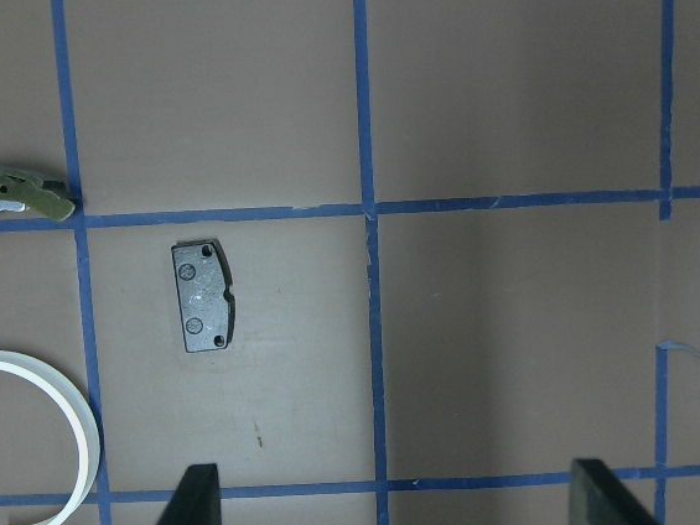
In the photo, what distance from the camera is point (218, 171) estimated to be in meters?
0.470

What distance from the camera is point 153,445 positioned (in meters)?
0.492

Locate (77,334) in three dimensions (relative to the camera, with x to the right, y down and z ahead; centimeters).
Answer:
(-23.0, 6.1, 48.3)

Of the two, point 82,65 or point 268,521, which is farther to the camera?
point 268,521

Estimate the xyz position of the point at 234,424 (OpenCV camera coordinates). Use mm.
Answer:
(-99, 139, 491)

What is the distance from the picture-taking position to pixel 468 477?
49.6cm

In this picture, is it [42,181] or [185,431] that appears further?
[185,431]

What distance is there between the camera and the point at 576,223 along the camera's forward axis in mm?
476

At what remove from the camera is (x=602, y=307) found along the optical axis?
48.2cm

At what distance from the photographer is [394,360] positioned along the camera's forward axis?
48.6cm

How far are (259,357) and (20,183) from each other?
0.233 metres

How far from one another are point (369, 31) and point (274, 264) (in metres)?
0.203

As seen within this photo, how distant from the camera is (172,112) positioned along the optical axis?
46.6 cm

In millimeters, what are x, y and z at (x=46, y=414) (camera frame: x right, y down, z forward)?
(-260, 130, 489)

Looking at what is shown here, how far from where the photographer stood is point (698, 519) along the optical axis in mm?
500

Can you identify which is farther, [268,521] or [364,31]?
[268,521]

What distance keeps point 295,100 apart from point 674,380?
396mm

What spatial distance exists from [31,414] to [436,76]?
0.444 meters

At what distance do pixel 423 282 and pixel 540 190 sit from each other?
4.82 inches

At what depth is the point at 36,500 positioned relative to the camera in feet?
1.631

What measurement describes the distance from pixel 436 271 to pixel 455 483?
186 mm
